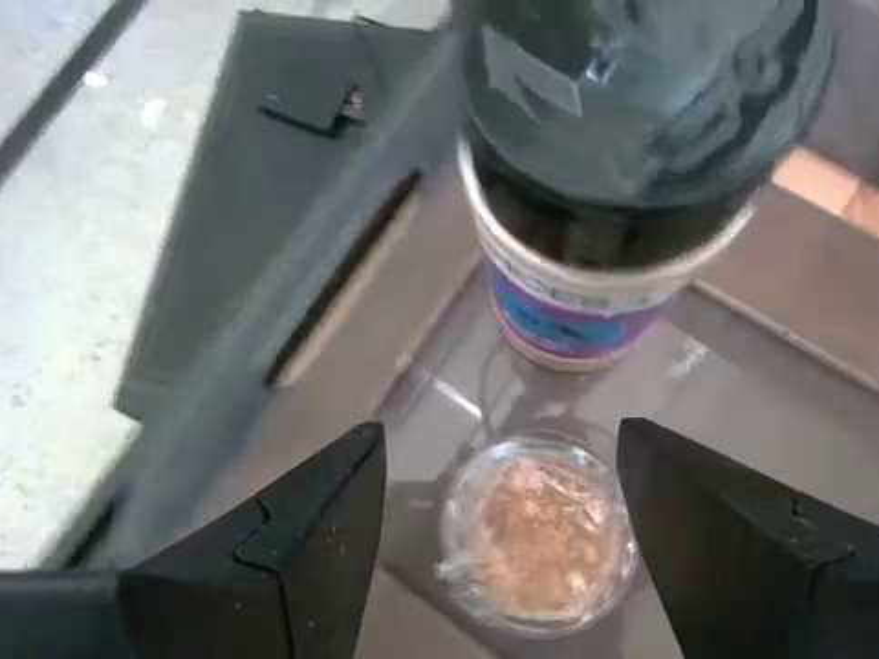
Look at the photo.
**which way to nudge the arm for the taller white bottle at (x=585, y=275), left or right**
Right

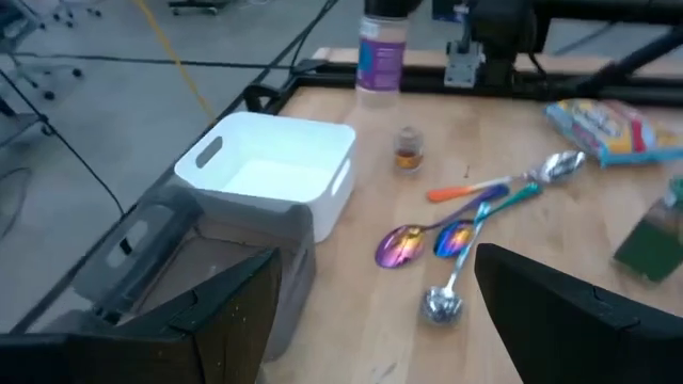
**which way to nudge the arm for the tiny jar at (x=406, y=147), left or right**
Right

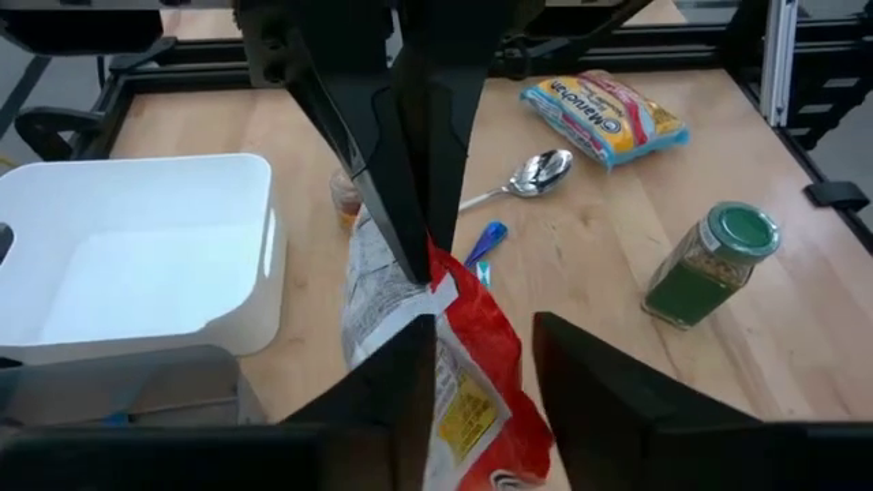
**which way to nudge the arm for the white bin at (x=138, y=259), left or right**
Left

